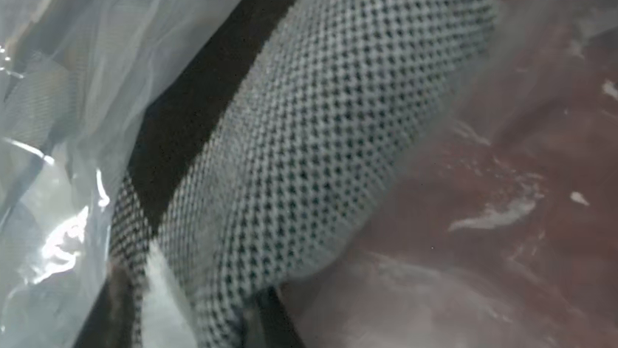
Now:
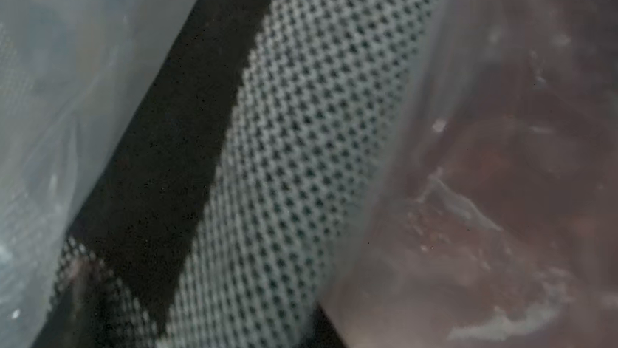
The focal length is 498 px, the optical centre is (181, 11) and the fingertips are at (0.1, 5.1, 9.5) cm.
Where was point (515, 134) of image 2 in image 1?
[505, 74]
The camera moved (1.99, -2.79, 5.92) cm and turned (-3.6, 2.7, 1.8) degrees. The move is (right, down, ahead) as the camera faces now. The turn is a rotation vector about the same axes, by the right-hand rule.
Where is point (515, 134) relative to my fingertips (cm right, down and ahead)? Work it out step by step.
In image 1: (505, 74)
Lens distortion: small
Corrected for the turn = (505, 74) rotated by (3.6, -2.7, -1.8) degrees = (472, 32)
Parallax in y = 32 - 134 = -102 px
Pixels from centre = 32 - 11 = 21 px
Depth = (focal length · move down - pixels from centre · move ahead) / parallax = (498 · (-2.79) - 21 · 5.92) / (-102) = (-1389.42 - 124.32) / (-102) = -1513.74 / (-102) = 14.8 cm
Right of the camera ≈ 9.9 cm
Down from the camera ≈ 3.4 cm
From the fingertips = (right, down, depth) - fingertips = (9.9, 3.4, 14.8) - (0.1, 5.1, 9.5) = (9.8, -1.7, 5.3) cm
Would closing now pinch that exact spot? no
